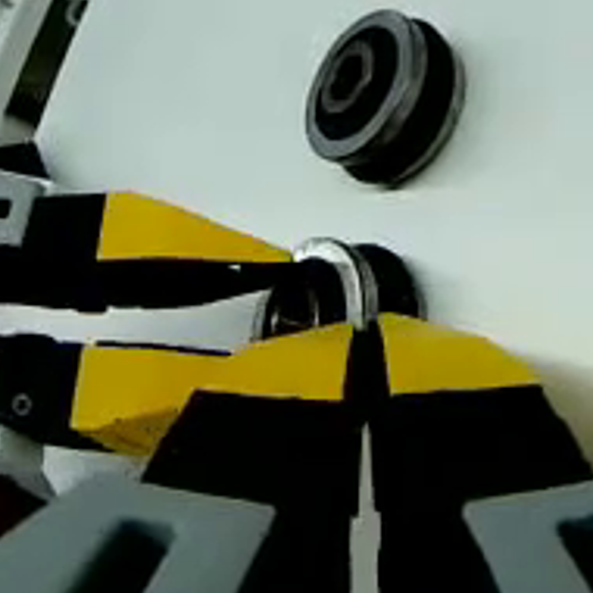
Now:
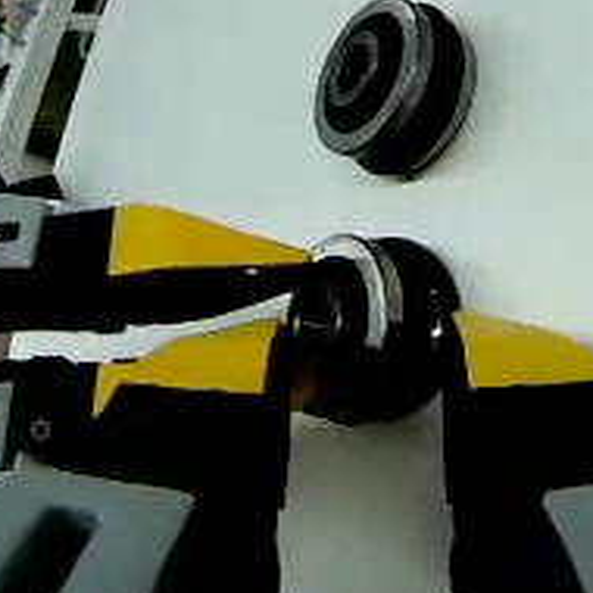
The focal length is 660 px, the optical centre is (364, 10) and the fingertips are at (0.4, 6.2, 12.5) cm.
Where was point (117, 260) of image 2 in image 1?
[105, 245]
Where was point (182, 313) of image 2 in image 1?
[163, 300]
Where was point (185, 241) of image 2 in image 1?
[173, 232]
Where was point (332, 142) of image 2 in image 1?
[321, 147]
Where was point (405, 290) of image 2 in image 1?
[379, 295]
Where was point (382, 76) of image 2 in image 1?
[375, 88]
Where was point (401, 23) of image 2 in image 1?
[396, 39]
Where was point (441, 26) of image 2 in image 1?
[435, 43]
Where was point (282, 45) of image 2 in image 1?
[274, 45]
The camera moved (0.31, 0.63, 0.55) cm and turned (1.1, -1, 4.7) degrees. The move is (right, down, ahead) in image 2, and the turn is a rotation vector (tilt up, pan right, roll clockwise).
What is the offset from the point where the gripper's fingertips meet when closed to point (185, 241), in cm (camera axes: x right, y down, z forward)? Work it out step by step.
In image 1: (173, 232)
Lens distortion: large, but it has little effect on this depth
Without the rotation = (173, 232) rotated by (-1.1, 1, -4.7) degrees = (203, 260)
Parallax in y = 260 − 241 = 19 px
Pixels from centre = 260 − 10 = 250 px
Depth = (focal length × move down − pixels from centre × move ahead) / parallax = (660 × 0.63 − 250 × 0.55) / 19 = (415.8 − 137.5) / 19 = 278.3 / 19 = 14.6 cm
Right of the camera ≈ -4.2 cm
Down from the camera ≈ 5.5 cm
From the fingertips = (right, down, depth) − fingertips = (-4.2, 5.5, 14.6) − (0.4, 6.2, 12.5) = (-4.6, -0.7, 2.1) cm
If I closed now, would that point be between the fingertips? no
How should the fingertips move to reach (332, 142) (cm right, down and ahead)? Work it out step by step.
In image 1: (321, 147)
Lens distortion: small
Without the rotation = (321, 147) rotated by (-1.1, 1, -4.7) degrees = (344, 163)
Parallax in y = 163 − 142 = 21 px
Pixels from centre = 163 − 10 = 153 px
Depth = (focal length × move down − pixels from centre × move ahead) / parallax = (660 × 0.63 − 153 × 0.55) / 21 = (415.8 − 84.15) / 21 = 331.65 / 21 = 15.8 cm
Right of the camera = (x − centre x) × depth / focal length = (332 − 364) × 15.8 / 660 = -0.8 cm
Down from the camera = (y − centre y) × depth / focal length = (142 − 10) × 15.8 / 660 = 3.2 cm
From the fingertips = (right, down, depth) − fingertips = (-0.8, 3.2, 15.8) − (0.4, 6.2, 12.5) = (-1.2, -3.0, 3.3) cm
If I closed now, would that point be between the fingertips? no
